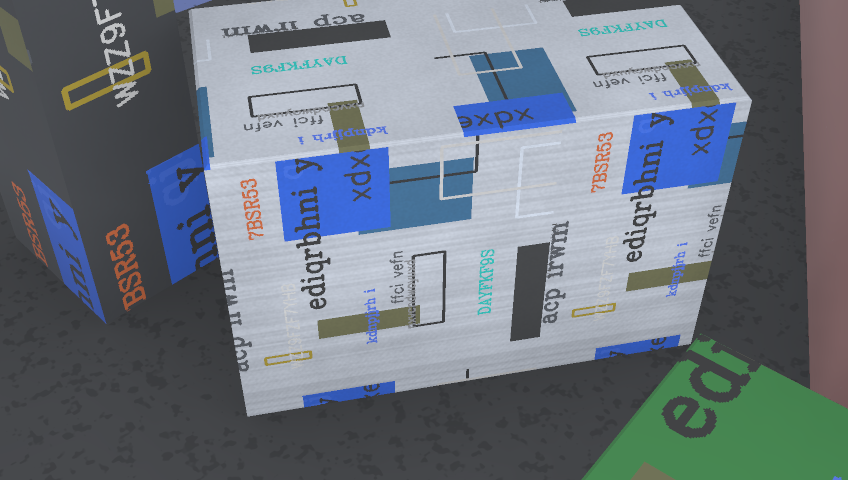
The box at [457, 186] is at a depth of 23.2 centimetres.
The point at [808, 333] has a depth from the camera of 29.1 centimetres.
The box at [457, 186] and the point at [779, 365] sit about 10.9 centimetres from each other.
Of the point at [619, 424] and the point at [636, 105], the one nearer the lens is the point at [636, 105].
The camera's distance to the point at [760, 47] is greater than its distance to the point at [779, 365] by 11.3 centimetres.
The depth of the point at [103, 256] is 27.9 centimetres.
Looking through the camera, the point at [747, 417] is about 20.1 centimetres away.
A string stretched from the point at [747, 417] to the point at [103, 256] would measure 16.6 centimetres.
